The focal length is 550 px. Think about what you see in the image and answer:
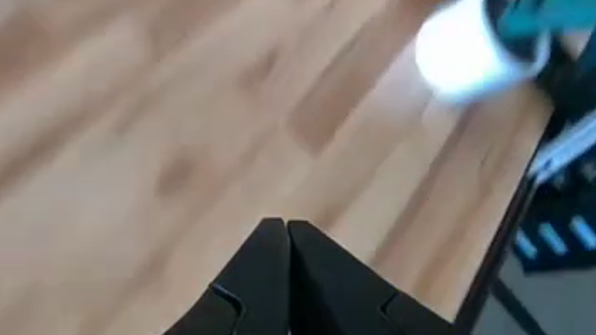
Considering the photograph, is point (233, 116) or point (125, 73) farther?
point (233, 116)

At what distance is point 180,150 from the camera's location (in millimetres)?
373

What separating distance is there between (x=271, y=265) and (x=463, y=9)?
1.723ft

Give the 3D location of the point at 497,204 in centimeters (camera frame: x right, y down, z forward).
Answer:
(20.7, 3.8, 59.3)

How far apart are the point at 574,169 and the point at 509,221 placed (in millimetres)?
206

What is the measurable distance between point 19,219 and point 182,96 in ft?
0.49

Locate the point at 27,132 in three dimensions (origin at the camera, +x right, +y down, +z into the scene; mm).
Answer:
(-160, -21, 308)

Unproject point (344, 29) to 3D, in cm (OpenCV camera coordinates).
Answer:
(4.3, -13.2, 52.5)

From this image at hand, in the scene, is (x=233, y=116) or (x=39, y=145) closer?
(x=39, y=145)

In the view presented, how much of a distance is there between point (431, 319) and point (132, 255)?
285 mm

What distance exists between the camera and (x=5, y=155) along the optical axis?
0.30m

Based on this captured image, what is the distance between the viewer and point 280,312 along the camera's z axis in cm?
6.9

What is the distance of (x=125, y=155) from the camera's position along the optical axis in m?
0.34

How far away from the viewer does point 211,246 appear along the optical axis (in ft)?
1.19

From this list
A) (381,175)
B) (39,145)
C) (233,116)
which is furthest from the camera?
(381,175)

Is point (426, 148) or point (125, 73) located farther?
point (426, 148)

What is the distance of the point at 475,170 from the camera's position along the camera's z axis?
0.59 m

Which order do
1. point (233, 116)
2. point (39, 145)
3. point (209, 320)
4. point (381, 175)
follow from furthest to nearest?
point (381, 175) → point (233, 116) → point (39, 145) → point (209, 320)

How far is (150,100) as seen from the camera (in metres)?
0.36

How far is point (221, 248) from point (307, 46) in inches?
8.43

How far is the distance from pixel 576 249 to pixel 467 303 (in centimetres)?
41.4

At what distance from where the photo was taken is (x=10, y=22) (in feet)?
1.04

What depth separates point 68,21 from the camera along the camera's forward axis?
0.34m
